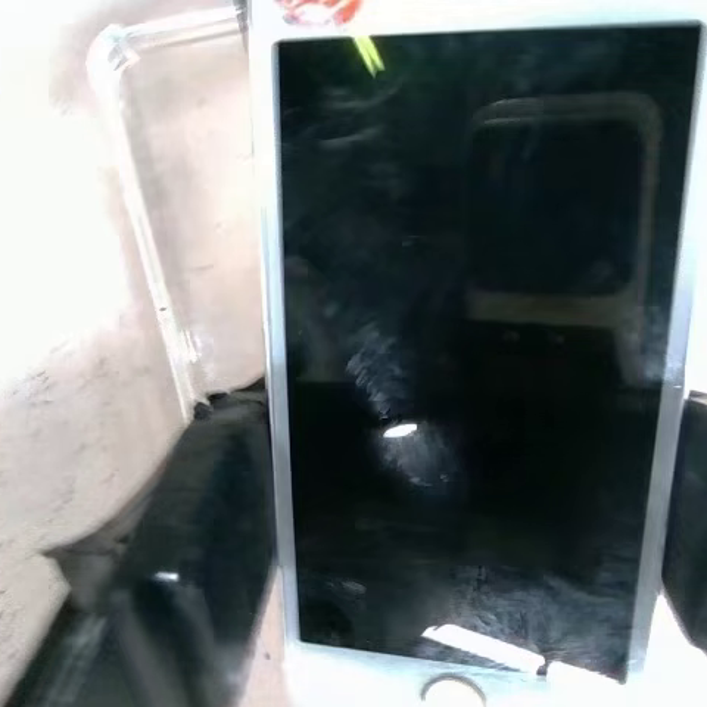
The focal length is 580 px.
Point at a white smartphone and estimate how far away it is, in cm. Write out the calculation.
Location: (472, 173)
Edge pixels: (268, 354), (684, 354)
Span in pixels = 684 - 268 = 416 px
Physical span ≈ 5.3 cm
Depth = focal length · physical span / span in pixels = 580 · 5.3 / 416 = 7.4 cm
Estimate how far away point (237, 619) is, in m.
0.07
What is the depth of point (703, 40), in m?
0.06
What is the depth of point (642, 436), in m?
0.07
